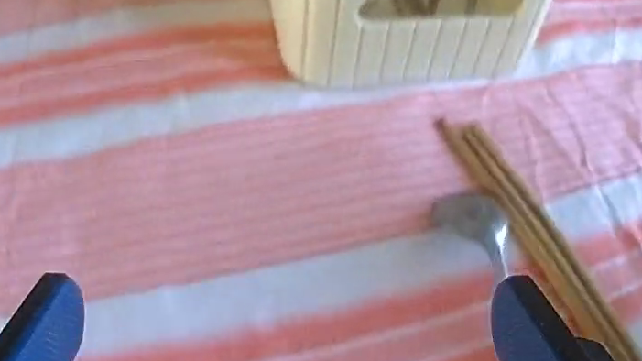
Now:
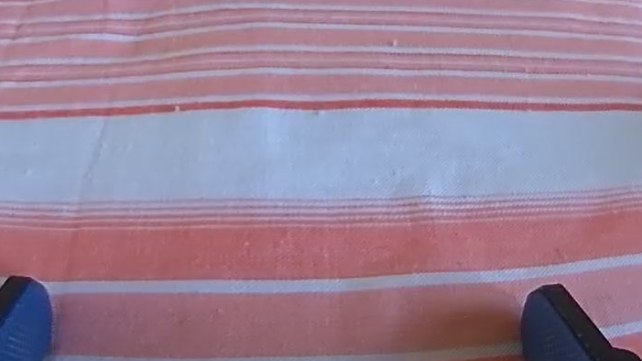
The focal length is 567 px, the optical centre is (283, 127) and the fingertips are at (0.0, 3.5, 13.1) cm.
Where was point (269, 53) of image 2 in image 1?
[160, 249]
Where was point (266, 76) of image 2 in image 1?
[160, 265]
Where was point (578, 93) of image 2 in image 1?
[348, 236]
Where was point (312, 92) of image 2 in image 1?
[187, 270]
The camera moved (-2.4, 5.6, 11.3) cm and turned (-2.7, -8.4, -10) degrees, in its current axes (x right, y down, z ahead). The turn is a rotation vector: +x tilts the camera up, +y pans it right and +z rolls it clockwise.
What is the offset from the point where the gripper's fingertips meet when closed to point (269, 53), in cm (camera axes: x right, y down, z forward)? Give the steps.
Match in image 1: (160, 249)
Lens distortion: small
Corrected for the turn = (160, 249) rotated by (2.7, 8.4, 10) degrees = (229, 204)
Shift in y = 204 − 53 = 151 px
Pixels from centre = 204 − 127 = 77 px
Depth = (focal length × move down − pixels from centre × move ahead) / shift = (567 × 5.6 − 77 × 11.3) / 151 = (3175.2 − 870.1) / 151 = 2305.1 / 151 = 15.3 cm
Right of the camera = (x − centre x) × depth / focal length = (269 − 283) × 15.3 / 567 = -0.4 cm
Down from the camera = (y − centre y) × depth / focal length = (53 − 127) × 15.3 / 567 = -2.0 cm
From the fingertips = (right, down, depth) − fingertips = (-0.4, -2.0, 15.3) − (0.0, 3.5, 13.1) = (-0.4, -5.5, 2.2) cm
Is that point where the fingertips would close? no
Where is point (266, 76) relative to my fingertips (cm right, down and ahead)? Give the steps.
Match in image 1: (160, 265)
Lens distortion: small
Corrected for the turn = (160, 265) rotated by (2.7, 8.4, 10) degrees = (226, 219)
Shift in y = 219 − 76 = 143 px
Pixels from centre = 219 − 127 = 92 px
Depth = (focal length × move down − pixels from centre × move ahead) / shift = (567 × 5.6 − 92 × 11.3) / 143 = (3175.2 − 1039.6) / 143 = 2135.6 / 143 = 14.9 cm
Right of the camera = (x − centre x) × depth / focal length = (266 − 283) × 14.9 / 567 = -0.4 cm
Down from the camera = (y − centre y) × depth / focal length = (76 − 127) × 14.9 / 567 = -1.3 cm
From the fingertips = (right, down, depth) − fingertips = (-0.4, -1.3, 14.9) − (0.0, 3.5, 13.1) = (-0.4, -4.8, 1.8) cm
Is that point where the fingertips would close? no
